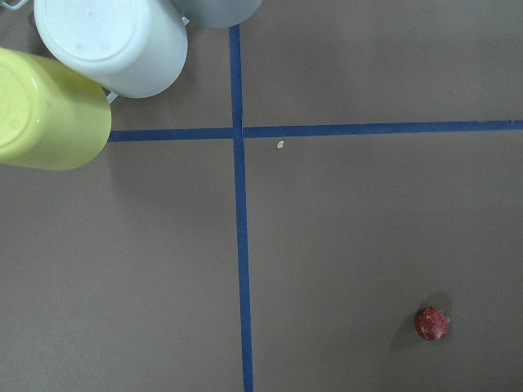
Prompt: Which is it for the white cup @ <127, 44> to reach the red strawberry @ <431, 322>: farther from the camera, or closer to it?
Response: Farther.

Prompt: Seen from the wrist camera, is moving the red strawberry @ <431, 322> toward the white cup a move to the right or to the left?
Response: Left.

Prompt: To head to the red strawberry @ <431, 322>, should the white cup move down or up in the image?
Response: Down.

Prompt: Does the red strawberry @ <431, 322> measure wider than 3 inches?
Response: No.

